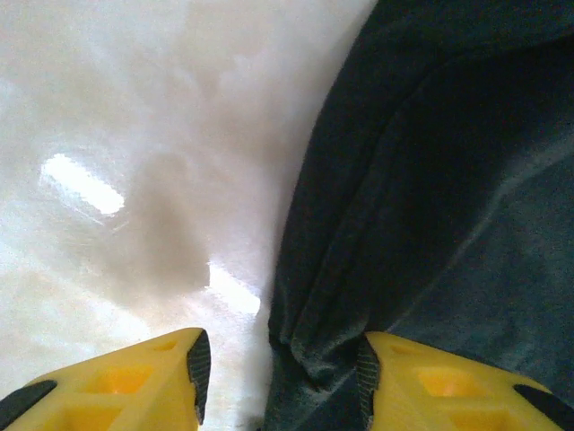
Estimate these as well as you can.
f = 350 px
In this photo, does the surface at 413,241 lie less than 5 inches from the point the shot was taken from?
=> yes
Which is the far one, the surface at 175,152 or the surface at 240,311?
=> The surface at 240,311 is further away.
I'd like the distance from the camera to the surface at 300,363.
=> Estimated at 4.4 inches.
